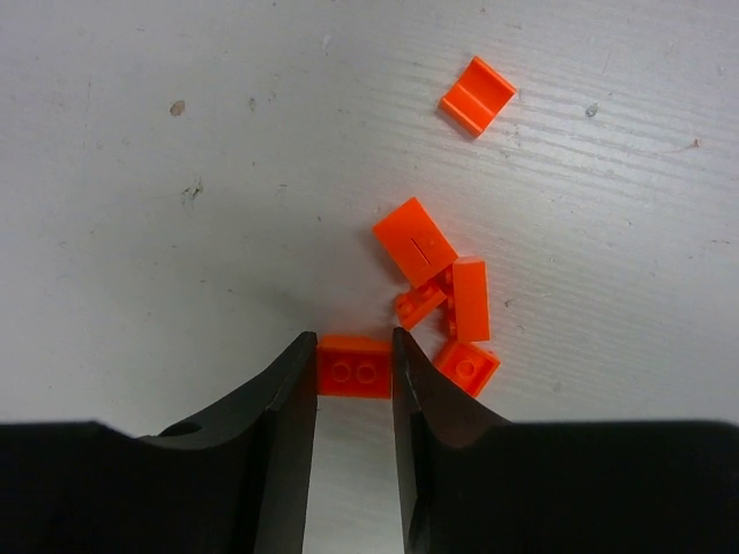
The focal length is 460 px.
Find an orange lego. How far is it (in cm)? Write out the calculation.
Pixel: (480, 92)
Opposite edges: (457, 81), (496, 113)
Apparent size = √((496 − 457)² + (113 − 81)²) = 50 px
Physical size ≈ 1.5 cm
Depth = focal length × physical size ÷ apparent size = 460 × 1.5 ÷ 50 = 13.8 cm
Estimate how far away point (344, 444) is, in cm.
16.1
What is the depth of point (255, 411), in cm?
8.2
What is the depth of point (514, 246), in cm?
14.6
